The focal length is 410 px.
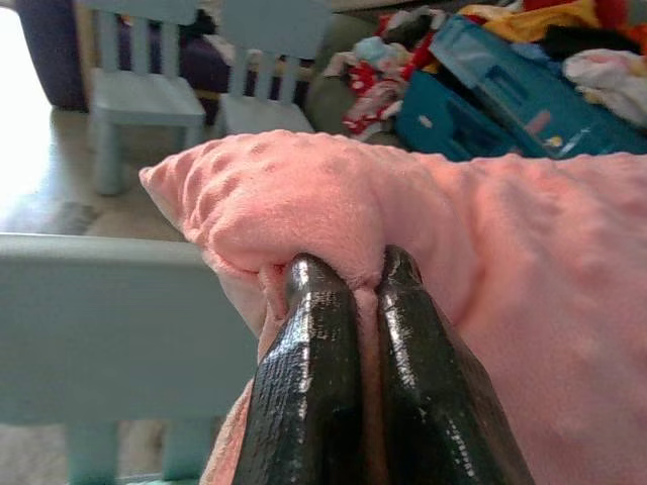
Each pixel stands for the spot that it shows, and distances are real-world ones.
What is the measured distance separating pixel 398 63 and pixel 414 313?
1274 millimetres

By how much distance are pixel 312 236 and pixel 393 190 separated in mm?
35

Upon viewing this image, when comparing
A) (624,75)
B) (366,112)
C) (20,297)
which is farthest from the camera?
(366,112)

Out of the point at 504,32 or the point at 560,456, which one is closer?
the point at 560,456

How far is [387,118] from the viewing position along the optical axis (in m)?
1.188

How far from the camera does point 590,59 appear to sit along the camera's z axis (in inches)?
31.72

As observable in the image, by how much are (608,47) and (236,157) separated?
993 millimetres

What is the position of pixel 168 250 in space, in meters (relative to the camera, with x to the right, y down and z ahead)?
(-0.121, 0.005, 0.310)

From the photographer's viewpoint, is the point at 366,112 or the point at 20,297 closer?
the point at 20,297

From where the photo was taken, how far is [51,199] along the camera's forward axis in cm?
122.0

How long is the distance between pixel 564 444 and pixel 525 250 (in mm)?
55

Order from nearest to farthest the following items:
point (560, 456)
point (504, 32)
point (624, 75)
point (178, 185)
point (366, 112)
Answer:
1. point (560, 456)
2. point (178, 185)
3. point (624, 75)
4. point (504, 32)
5. point (366, 112)

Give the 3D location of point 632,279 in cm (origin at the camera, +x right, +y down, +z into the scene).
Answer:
(9.8, 1.2, 13.2)

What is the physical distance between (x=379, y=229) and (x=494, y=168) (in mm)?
127

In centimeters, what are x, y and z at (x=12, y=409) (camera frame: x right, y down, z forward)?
(-27.0, 14.2, 35.0)

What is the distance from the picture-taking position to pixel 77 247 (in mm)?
290

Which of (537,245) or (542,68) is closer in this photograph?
(537,245)

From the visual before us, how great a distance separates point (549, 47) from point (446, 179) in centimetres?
92.0

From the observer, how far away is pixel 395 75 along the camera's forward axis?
3.914ft

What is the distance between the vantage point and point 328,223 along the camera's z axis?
9.0 cm

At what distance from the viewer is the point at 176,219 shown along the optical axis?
19.5 cm

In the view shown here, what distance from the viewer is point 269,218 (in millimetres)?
100

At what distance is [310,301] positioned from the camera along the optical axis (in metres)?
0.073
